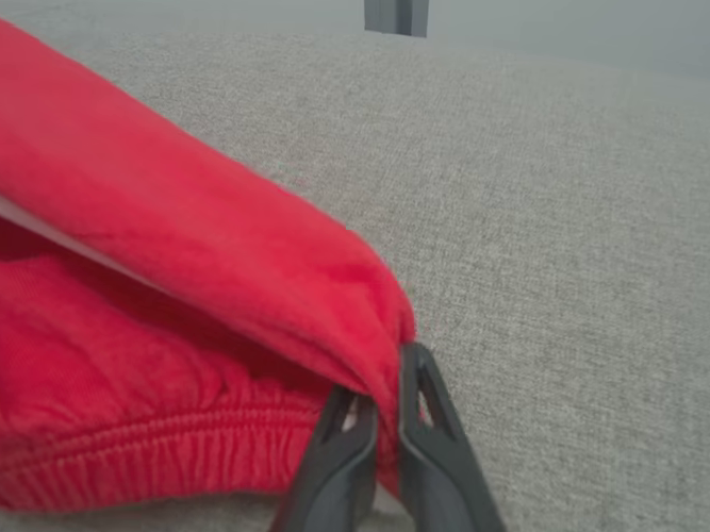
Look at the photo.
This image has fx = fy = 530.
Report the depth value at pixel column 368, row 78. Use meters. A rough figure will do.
Roughly 0.27 meters from the viewpoint.
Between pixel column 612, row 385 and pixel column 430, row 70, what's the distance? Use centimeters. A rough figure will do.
Close to 20 centimeters.
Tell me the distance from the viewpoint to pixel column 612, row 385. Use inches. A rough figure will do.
It's roughly 5 inches from the lens.
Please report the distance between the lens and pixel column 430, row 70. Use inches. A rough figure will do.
It's roughly 11 inches from the lens.
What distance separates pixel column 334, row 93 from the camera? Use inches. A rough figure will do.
Looks like 10 inches.
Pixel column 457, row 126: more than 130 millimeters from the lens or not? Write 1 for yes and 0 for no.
1
